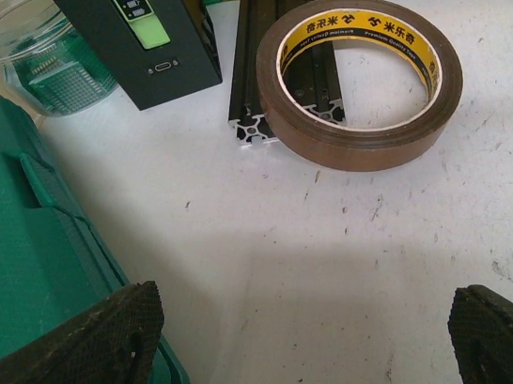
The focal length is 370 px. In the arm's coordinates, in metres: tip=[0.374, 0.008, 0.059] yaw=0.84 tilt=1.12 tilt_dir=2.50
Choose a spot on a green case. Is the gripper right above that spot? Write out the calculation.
Green case: at (59, 268)
Going straight down, the gripper lands at: (338, 353)
Gap right in the picture ≈ -0.090 m
Gap up in the picture ≈ 0.020 m
Picture right, in the arm's axes = (cos(yaw), sin(yaw)) = (cos(0.84), sin(0.84)) = (0.667, 0.745)
Picture up, in the arm's axes = (-sin(yaw), cos(yaw)) = (-0.745, 0.667)
Move = gap right · picture right + gap up · picture up = -0.090 · (0.667, 0.745) + 0.020 · (-0.745, 0.667) = (-0.075, -0.054) m
Target = tip + move = (0.374, 0.008) + (-0.075, -0.054) = (0.299, -0.046) m
Distance to move = √((-0.075)² + (-0.054)²) = 0.092 m
Lined up (within 0.02 m)? 0.092 ≥ 0.02, so no
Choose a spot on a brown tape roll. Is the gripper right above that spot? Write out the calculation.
Brown tape roll: at (387, 23)
Going straight down, the gripper lands at: (338, 353)
Gap right in the picture ≈ 0.040 m
Gap up in the picture ≈ 0.149 m
Picture right, in the arm's axes = (cos(yaw), sin(yaw)) = (cos(0.84), sin(0.84)) = (0.667, 0.745)
Picture up, in the arm's axes = (-sin(yaw), cos(yaw)) = (-0.745, 0.667)
Move = gap right · picture right + gap up · picture up = 0.040 · (0.667, 0.745) + 0.149 · (-0.745, 0.667) = (-0.084, 0.129) m
Target = tip + move = (0.374, 0.008) + (-0.084, 0.129) = (0.290, 0.137) m
Distance to move = √((-0.084)² + 0.129²) = 0.154 m
Lined up (within 0.02 m)? 0.154 ≥ 0.02, so no
